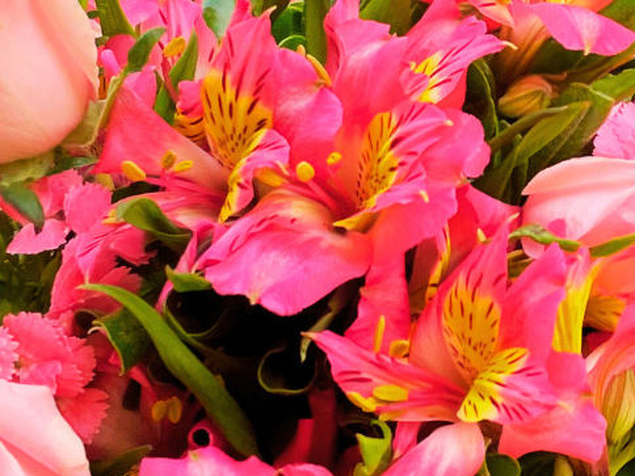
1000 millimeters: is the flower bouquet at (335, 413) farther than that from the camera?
No.
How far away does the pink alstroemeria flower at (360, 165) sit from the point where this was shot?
48.6 centimeters.
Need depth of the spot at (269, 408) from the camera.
52.0 centimeters.
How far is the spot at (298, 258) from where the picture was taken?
47.0 centimeters.
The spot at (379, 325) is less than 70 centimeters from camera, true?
Yes.
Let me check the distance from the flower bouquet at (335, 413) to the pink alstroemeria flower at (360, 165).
6.4 centimeters.
